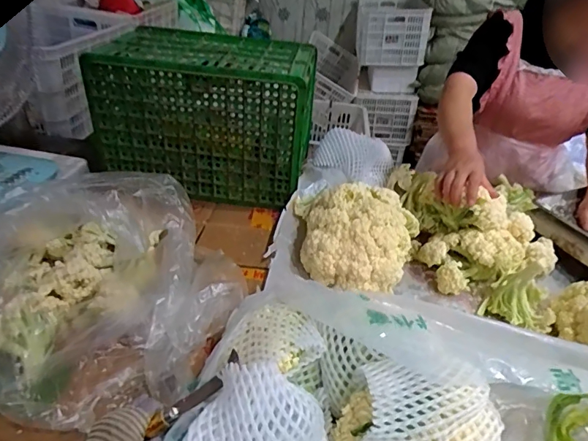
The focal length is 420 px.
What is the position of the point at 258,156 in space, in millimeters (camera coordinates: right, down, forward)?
(-88, -158, 1040)

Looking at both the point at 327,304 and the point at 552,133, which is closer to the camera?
the point at 327,304

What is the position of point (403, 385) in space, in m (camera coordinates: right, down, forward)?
(0.121, 0.184, 0.467)

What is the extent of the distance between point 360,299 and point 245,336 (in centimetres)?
16.1

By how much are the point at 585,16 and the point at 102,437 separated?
53.38 inches

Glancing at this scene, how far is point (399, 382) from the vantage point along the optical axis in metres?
0.471

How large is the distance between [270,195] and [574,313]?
2.252ft

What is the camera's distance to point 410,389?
463 mm

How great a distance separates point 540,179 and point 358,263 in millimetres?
785

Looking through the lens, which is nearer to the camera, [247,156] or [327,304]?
[327,304]

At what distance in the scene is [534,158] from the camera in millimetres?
1214

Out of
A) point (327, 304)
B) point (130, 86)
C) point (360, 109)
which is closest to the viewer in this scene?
point (327, 304)

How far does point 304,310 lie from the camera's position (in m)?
0.589

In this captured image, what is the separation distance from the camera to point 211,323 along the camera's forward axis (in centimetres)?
68.6

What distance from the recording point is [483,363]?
501 mm

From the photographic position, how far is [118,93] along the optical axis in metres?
1.040

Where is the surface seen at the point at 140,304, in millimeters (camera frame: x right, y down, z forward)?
(-245, 134, 673)

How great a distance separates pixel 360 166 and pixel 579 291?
58.5 cm

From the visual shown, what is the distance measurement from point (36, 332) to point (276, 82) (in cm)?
64.1

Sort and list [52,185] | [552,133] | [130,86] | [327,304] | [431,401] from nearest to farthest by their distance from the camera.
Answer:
[431,401] < [327,304] < [52,185] < [130,86] < [552,133]

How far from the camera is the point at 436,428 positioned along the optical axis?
44.8 cm

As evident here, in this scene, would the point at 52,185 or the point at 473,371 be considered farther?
the point at 52,185

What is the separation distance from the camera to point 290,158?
1015mm
